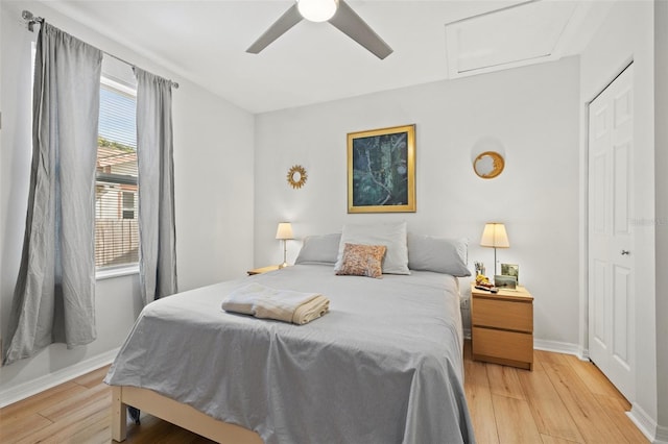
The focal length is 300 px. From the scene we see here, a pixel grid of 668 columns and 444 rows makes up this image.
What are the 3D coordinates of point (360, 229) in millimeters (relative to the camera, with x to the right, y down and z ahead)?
(262, 77, 2965)

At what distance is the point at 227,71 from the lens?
3.00m

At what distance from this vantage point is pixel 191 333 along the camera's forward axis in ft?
4.68

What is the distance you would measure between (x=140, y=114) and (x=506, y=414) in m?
3.52

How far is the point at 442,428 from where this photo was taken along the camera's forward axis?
0.96m

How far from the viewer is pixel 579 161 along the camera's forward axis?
2629 mm

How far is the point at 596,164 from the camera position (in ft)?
7.84

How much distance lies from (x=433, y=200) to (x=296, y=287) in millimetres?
1827

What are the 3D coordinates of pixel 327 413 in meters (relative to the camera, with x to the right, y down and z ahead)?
(-0.03, 0.71, 1.11)

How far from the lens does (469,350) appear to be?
2.73 metres

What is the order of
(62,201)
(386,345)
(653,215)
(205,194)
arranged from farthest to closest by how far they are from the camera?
(205,194)
(62,201)
(653,215)
(386,345)

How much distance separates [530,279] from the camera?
2.80 metres

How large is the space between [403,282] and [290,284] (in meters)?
0.83

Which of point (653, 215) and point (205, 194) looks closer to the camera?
point (653, 215)

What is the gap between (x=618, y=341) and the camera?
2.01 metres

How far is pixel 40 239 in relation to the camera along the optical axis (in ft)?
6.46

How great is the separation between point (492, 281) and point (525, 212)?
723 millimetres

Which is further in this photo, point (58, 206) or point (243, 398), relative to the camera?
point (58, 206)

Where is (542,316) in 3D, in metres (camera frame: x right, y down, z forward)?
(1.91, 0.87, 2.76)

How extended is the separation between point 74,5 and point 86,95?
59cm

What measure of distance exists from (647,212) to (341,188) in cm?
258

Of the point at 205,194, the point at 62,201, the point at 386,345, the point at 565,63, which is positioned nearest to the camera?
the point at 386,345

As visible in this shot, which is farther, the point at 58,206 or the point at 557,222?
the point at 557,222
